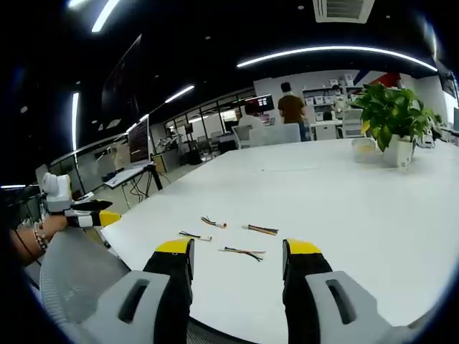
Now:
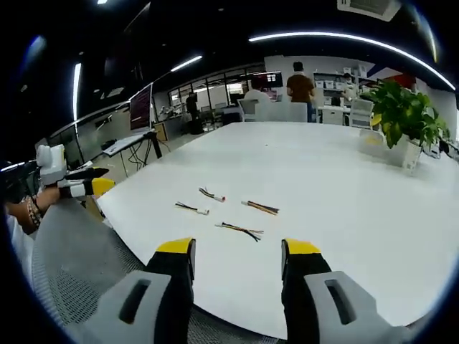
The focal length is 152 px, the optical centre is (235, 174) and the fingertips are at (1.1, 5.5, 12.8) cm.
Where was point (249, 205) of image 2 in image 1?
[249, 229]
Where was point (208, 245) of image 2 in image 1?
[211, 269]
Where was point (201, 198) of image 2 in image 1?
[204, 226]
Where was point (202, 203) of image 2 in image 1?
[205, 231]
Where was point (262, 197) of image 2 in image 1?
[261, 220]
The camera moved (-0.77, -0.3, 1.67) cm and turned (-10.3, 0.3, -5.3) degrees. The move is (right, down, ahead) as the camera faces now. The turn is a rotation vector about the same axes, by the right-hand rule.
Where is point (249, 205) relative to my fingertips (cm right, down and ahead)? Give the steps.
Same point in image 1: (249, 229)
Lens distortion: small
Corrected for the turn = (249, 229) rotated by (10.3, -0.3, 5.3) degrees = (244, 201)
Shift in x = 244 − 249 = -5 px, too small to triangulate
Depth ≈ 31.0 cm
Right of the camera ≈ 3.0 cm
Down from the camera ≈ 6.4 cm
Offset = (right, down, depth) − fingertips = (3.0, 6.4, 31.0) − (1.1, 5.5, 12.8) = (1.9, 0.9, 18.2) cm
Between the fingers? no
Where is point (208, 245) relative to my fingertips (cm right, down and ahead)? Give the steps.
Same point in image 1: (211, 269)
Lens distortion: too large to triangulate
Depth ≈ 23.2 cm
Right of the camera ≈ -4.5 cm
Down from the camera ≈ 11.8 cm
Offset = (right, down, depth) − fingertips = (-4.5, 11.8, 23.2) − (1.1, 5.5, 12.8) = (-5.6, 6.3, 10.4) cm
Between the fingers? no
